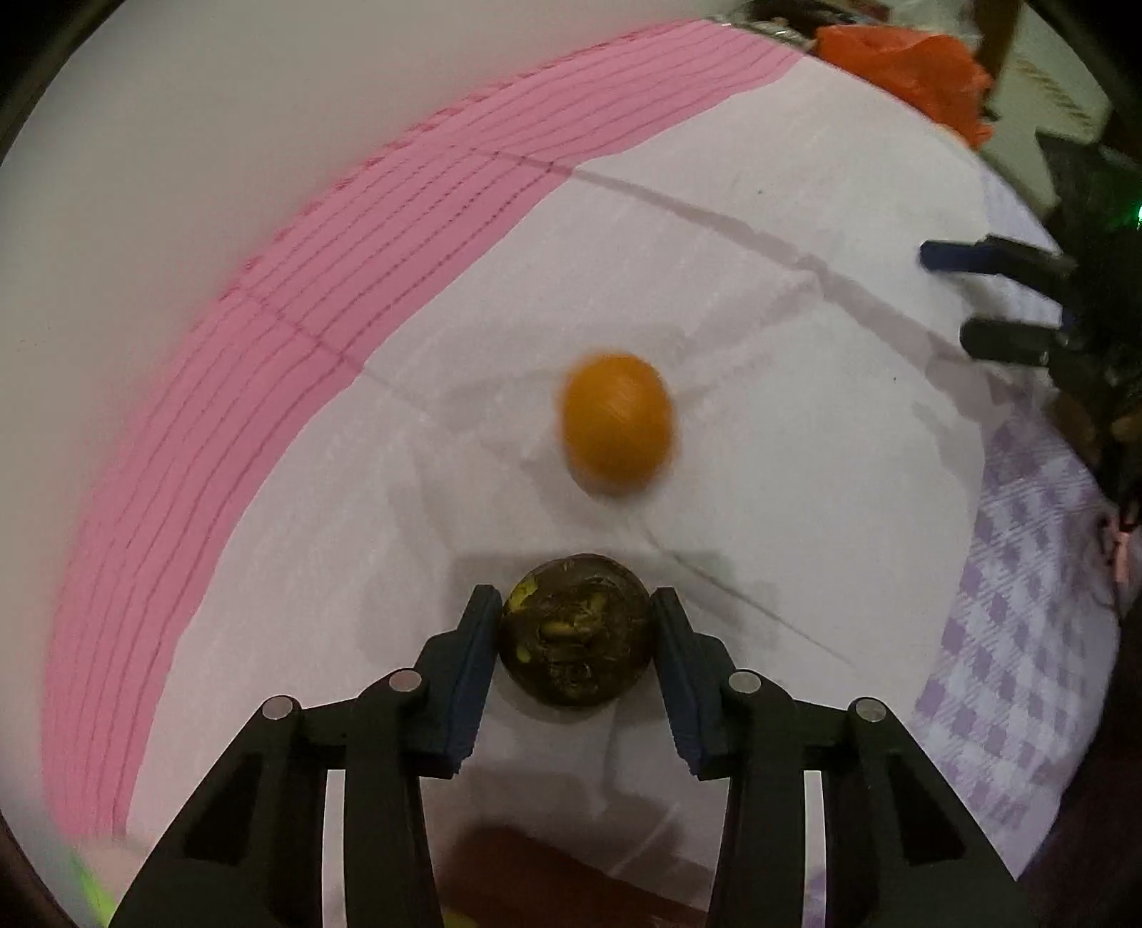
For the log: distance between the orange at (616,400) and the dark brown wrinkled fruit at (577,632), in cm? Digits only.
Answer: 6.0
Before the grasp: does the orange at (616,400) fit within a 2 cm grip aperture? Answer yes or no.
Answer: No.
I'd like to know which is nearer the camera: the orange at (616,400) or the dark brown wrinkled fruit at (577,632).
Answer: dark brown wrinkled fruit
